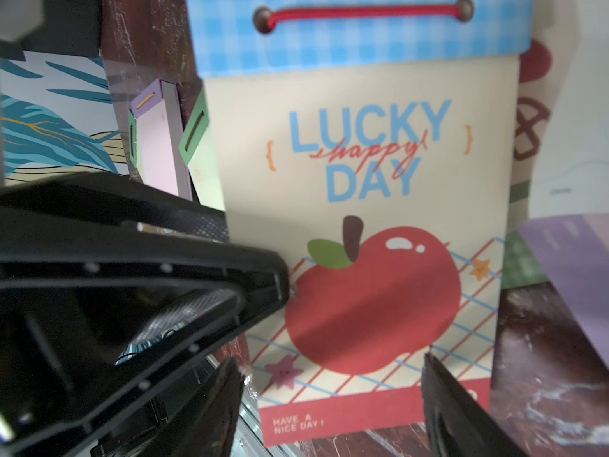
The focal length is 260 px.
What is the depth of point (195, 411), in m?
0.069
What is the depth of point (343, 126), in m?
0.075
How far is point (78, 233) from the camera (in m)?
0.065
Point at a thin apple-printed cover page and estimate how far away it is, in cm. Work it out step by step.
Position in the image: (366, 150)
Edge pixels: (358, 430), (359, 20)
Size in pixels = sqrt((359 - 358)**2 + (430 - 20)**2) = 410 px
Real size ~ 13.3 cm
Distance from the camera = focal length * real size / size in pixels = 260 * 13.3 / 410 = 8.4 cm
